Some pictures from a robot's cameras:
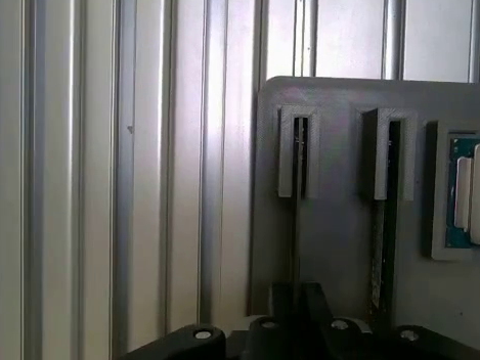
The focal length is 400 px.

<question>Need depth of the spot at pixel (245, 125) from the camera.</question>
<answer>7.1 inches</answer>
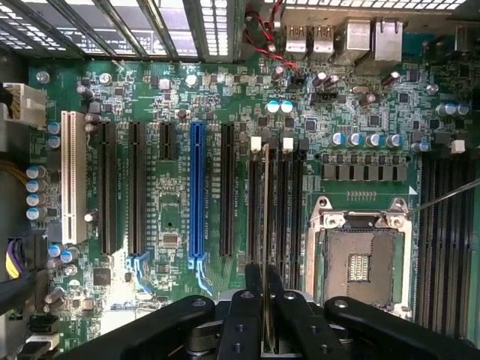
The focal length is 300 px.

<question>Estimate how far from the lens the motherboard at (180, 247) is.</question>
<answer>8.2 inches</answer>
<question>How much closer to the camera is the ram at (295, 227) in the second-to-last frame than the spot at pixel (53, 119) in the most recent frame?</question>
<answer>1.1 inches</answer>
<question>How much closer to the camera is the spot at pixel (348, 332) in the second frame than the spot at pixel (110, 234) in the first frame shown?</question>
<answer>3.6 inches</answer>
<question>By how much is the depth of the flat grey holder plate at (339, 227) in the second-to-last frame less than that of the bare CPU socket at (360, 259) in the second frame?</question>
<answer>1.5 inches</answer>
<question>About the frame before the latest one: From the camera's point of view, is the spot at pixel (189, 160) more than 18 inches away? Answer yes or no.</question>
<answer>no</answer>
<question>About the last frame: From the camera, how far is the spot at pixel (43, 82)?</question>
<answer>7.8 inches</answer>
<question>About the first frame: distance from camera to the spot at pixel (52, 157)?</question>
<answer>7.3 inches</answer>
